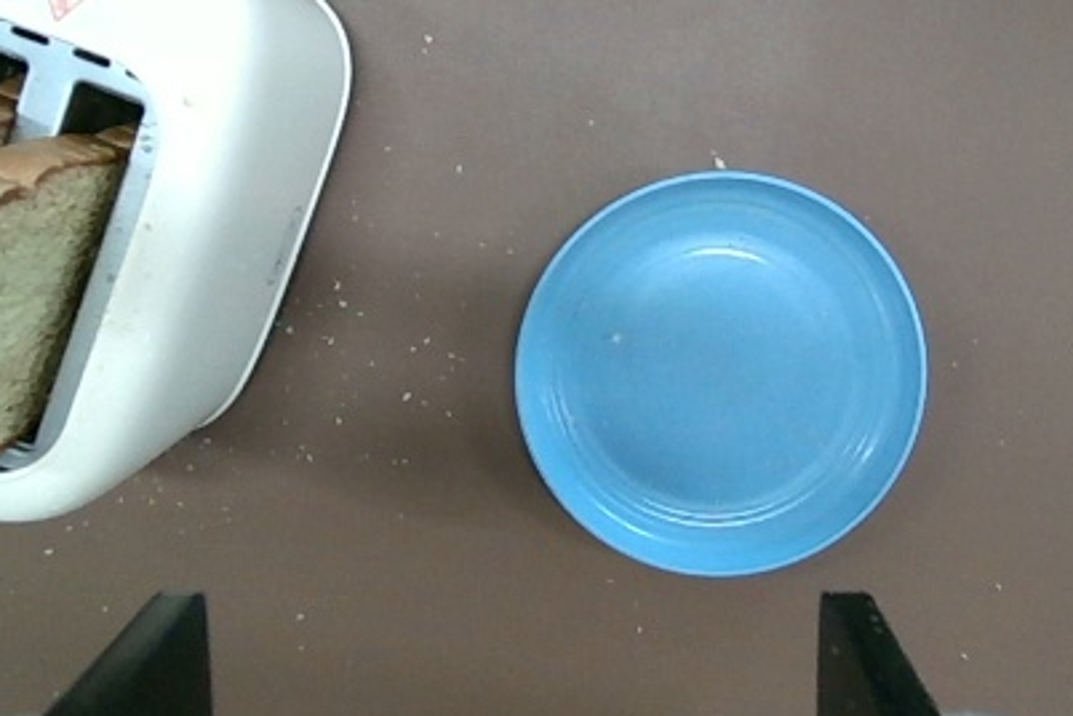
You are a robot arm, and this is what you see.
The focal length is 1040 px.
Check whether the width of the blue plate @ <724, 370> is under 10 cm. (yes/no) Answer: No
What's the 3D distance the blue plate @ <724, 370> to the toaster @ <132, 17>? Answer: Looks like 313 mm.
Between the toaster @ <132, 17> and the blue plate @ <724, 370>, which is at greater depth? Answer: My answer is the blue plate.
